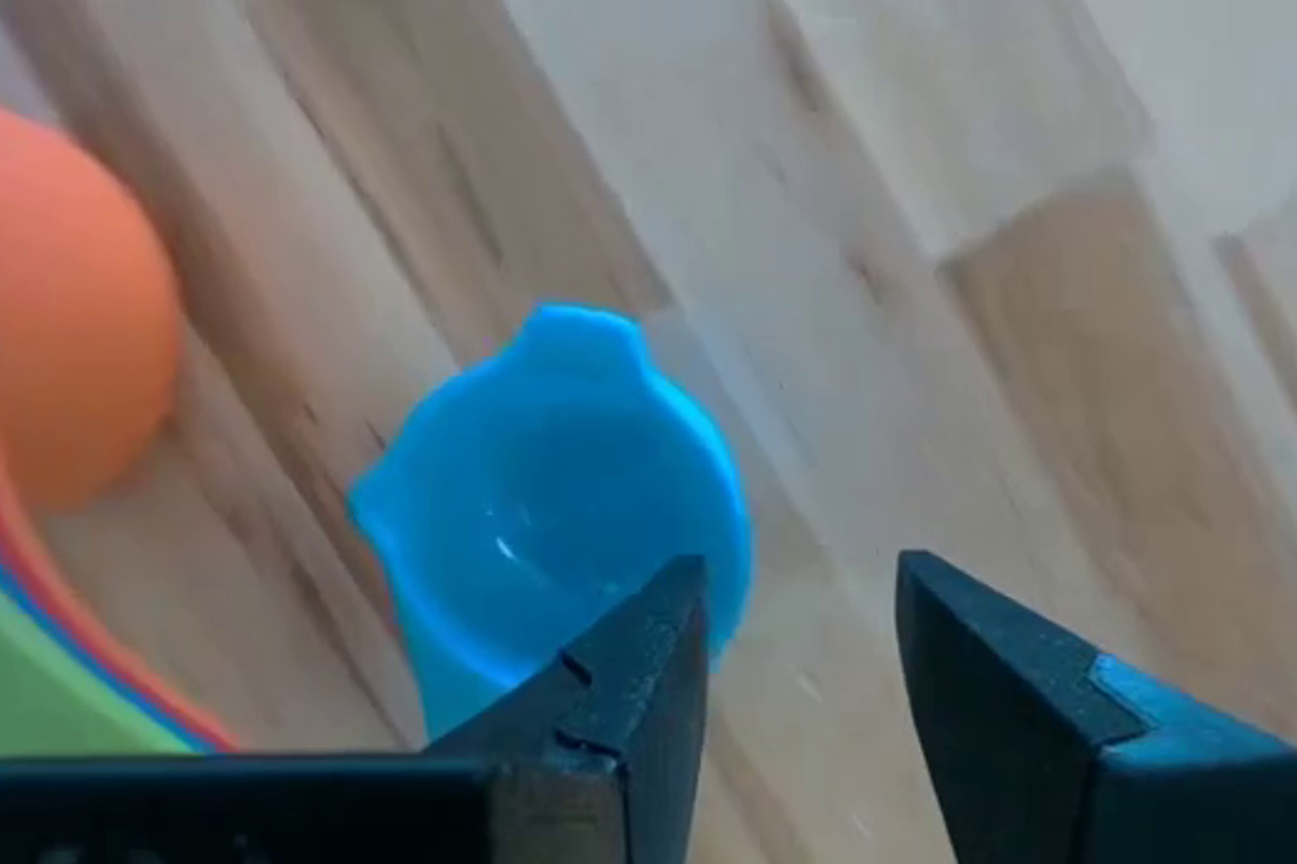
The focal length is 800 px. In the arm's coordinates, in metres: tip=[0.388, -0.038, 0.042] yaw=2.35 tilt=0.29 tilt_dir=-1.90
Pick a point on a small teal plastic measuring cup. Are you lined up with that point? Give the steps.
Small teal plastic measuring cup: at (553, 481)
Where the gripper would land: (826, 520)
Error right in the image ≈ -0.046 m
Error up in the image ≈ 0.010 m
Image right, in the arm's axes = (cos(yaw), sin(yaw)) = (cos(2.35), sin(2.35)) = (-0.703, 0.711)
Image up, in the arm's axes = (-sin(yaw), cos(yaw)) = (-0.711, -0.703)
Move = error right * image right + error up * image up = -0.046 * (-0.703, 0.711) + 0.010 * (-0.711, -0.703) = (0.025, -0.040) m
New position = tip + move = (0.388, -0.038) + (0.025, -0.040) = (0.413, -0.078) m
Distance to move = sqrt(0.025^2 + (-0.040)^2) = 0.047 m
Lined up (within 0.02 m)? 0.047 >= 0.02, so no
